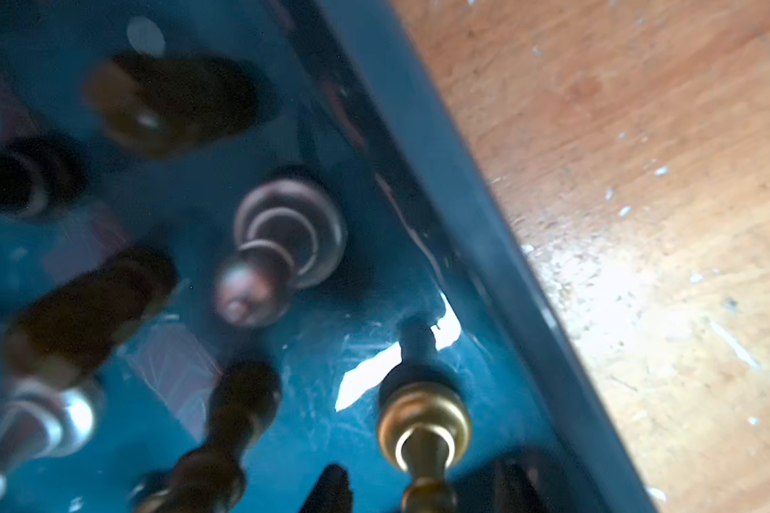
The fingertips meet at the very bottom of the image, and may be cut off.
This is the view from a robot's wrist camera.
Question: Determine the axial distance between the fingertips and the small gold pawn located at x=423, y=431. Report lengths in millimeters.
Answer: Around 21 millimeters.

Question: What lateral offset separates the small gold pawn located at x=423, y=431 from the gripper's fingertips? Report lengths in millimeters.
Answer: Right 2 millimeters.

